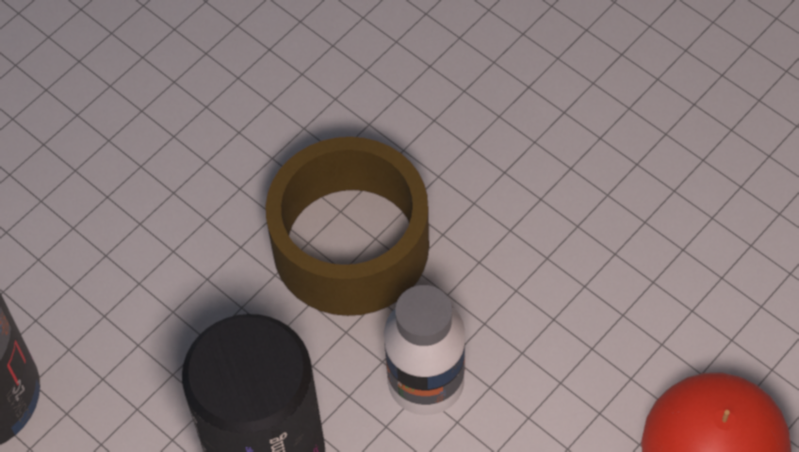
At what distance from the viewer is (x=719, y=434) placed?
0.944m

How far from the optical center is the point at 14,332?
3.217 feet

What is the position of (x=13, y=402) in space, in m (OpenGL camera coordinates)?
(-0.213, -0.097, -1.001)

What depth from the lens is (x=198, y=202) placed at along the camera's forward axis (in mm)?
1103

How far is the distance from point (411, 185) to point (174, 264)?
15.2 centimetres

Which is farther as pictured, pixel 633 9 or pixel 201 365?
pixel 633 9

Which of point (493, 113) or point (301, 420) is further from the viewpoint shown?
point (493, 113)

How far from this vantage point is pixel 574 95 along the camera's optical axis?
113.3 cm

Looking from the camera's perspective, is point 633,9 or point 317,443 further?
point 633,9

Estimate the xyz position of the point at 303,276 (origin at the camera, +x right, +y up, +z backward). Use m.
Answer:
(-0.054, -0.029, -1.033)

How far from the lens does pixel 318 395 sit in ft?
3.411

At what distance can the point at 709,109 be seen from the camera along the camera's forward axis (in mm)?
1125

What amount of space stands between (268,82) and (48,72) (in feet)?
0.460

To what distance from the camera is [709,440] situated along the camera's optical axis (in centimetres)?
94.3

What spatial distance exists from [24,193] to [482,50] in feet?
0.984

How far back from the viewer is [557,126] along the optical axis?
3.681 ft

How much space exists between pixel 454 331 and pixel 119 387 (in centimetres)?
20.7

